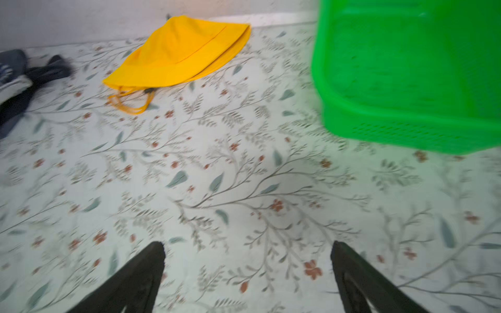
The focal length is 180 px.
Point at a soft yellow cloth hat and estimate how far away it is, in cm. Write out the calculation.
Location: (192, 46)
Edges: (114, 88), (229, 23)
Span in the image = sqrt((229 - 114)^2 + (88 - 23)^2) = 132 px
True span: about 28.3 cm
Distance = focal length * true span / span in the image = 180 * 28.3 / 132 = 38.6 cm
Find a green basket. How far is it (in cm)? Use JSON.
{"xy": [406, 67], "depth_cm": 30.8}
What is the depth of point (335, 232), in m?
0.214
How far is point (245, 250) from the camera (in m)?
0.215
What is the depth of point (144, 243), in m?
0.231
